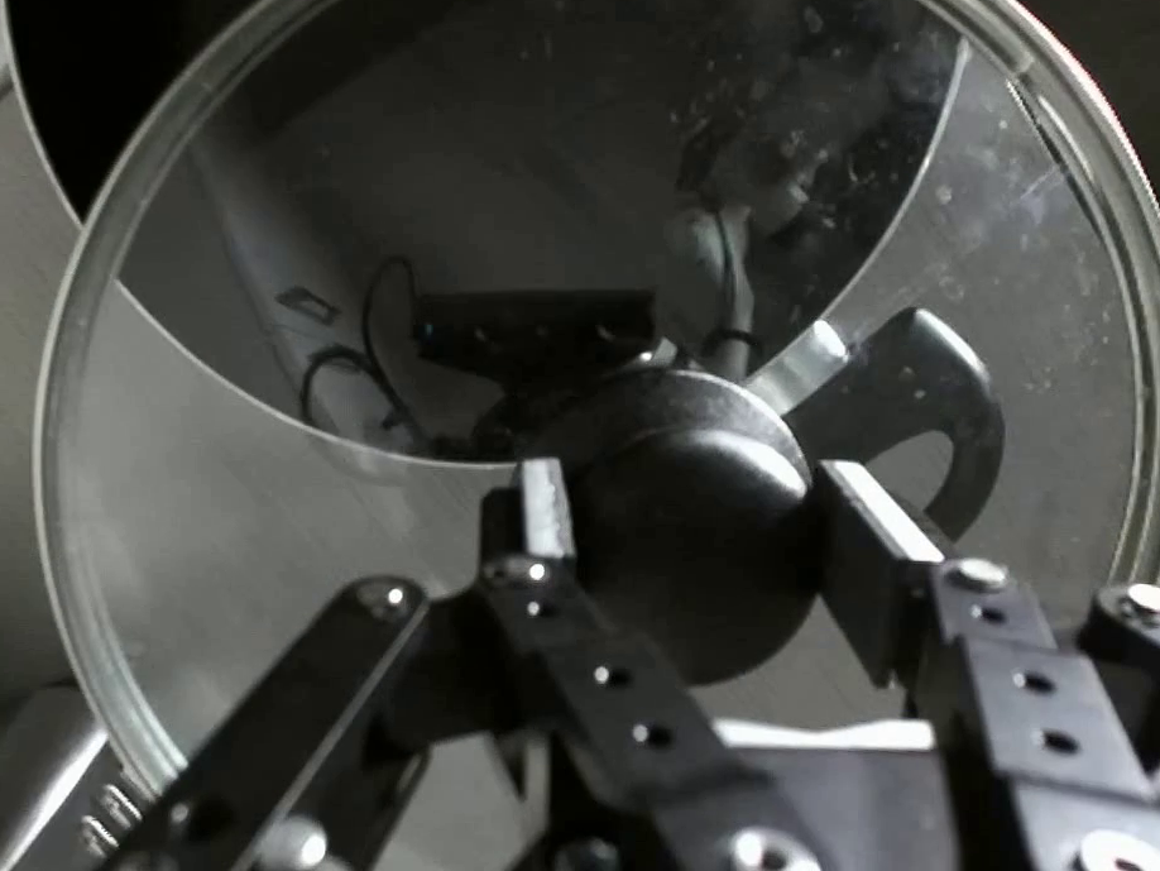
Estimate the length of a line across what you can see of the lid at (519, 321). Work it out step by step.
Actual size ≈ 24.8 cm
Endpoints: (40, 410), (1154, 205)
Size in the image = √((1154 − 40)² + (410 − 205)²) = 1133 px
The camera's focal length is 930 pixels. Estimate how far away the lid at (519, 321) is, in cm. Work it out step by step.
Distance from the camera = focal length × actual size ÷ size in the image = 930 × 24.8 ÷ 1133 = 20.4 cm
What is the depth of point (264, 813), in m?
0.084
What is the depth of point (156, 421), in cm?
20.9
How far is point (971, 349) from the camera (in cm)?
21.3
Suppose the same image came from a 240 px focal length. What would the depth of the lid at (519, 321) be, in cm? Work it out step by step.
Distance from the camera = focal length × actual size ÷ size in the image = 240 × 24.8 ÷ 1133 = 5.3 cm
